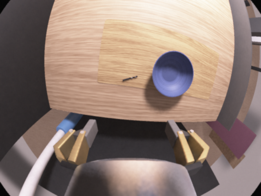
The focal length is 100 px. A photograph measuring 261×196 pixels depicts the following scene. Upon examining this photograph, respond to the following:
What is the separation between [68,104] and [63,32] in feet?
1.12

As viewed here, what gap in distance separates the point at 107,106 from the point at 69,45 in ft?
1.03

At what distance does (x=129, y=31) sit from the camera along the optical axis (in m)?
0.29

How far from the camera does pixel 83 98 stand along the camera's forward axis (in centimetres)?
39.0

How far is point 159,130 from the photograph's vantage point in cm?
79.2

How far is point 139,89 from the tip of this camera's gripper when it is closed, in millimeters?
272

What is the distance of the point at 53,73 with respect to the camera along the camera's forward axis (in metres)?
0.34

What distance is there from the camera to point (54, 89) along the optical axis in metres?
0.37

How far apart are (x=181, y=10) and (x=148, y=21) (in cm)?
17.3

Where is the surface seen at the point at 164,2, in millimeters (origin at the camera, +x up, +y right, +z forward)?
(390, 140, 238)

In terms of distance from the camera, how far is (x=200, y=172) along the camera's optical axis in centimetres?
36.9

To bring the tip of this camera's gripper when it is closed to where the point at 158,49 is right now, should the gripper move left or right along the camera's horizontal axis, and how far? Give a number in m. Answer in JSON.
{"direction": "right", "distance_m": 0.103}

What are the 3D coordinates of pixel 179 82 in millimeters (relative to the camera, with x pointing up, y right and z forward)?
(62, 200, 354)

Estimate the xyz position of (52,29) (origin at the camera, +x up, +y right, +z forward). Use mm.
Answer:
(321, -366, 259)

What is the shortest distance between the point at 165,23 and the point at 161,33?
0.06m

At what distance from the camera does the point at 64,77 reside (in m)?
0.35

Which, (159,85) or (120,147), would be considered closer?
(159,85)

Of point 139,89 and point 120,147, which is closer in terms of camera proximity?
point 139,89

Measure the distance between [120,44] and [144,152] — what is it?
24.57 inches

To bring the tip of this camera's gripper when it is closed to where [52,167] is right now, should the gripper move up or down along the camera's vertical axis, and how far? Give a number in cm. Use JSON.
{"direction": "down", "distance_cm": 36.0}

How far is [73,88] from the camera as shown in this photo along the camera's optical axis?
372 mm

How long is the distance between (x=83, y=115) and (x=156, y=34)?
0.90 meters

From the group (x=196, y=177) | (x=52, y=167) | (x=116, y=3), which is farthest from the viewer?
(x=196, y=177)

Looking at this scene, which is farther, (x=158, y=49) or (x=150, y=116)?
(x=150, y=116)

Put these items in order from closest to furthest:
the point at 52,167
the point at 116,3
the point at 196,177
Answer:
the point at 116,3, the point at 52,167, the point at 196,177

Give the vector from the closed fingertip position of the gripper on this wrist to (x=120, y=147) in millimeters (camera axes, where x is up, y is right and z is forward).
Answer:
(-295, -66, 473)

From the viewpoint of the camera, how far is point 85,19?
10.45 inches
